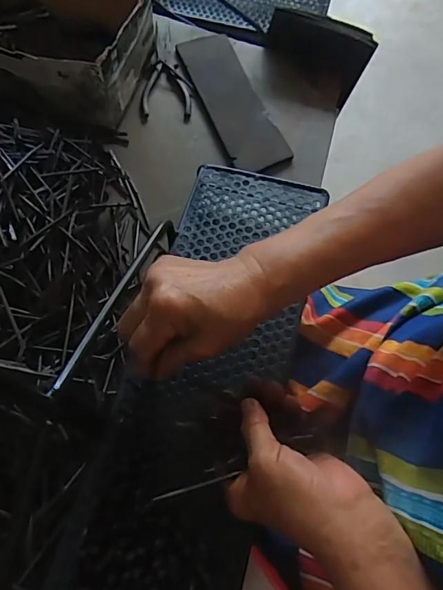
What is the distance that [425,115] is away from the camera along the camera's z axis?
58.46 inches

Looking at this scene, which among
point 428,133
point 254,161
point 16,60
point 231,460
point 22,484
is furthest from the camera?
point 428,133

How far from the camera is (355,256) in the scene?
33.4 centimetres

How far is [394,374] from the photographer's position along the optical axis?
40.9 cm

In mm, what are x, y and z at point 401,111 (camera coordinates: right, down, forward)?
(575, -602, 1469)

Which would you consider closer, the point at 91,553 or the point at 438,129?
the point at 91,553

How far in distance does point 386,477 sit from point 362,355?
15.1 cm

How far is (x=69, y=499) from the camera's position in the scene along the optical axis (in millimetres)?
400

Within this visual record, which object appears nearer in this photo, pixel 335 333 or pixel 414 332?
pixel 414 332

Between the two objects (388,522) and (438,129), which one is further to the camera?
(438,129)

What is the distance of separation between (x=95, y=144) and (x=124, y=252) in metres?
0.162

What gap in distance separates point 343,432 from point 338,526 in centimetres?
18.8

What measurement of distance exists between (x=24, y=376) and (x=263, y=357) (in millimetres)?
258

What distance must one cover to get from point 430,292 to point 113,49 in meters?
0.454

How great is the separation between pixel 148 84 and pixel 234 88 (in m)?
0.126

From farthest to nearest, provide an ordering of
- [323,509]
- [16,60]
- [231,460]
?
[16,60] > [231,460] > [323,509]

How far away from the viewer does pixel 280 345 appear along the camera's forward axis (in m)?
0.510

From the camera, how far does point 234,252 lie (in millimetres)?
448

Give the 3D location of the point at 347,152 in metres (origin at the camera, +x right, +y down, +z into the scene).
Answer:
(0.378, -0.443, 1.377)

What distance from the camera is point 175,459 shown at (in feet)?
1.099

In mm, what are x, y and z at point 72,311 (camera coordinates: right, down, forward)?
(-157, 17, 438)

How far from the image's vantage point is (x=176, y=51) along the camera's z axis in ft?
2.129

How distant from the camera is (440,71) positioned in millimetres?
1542
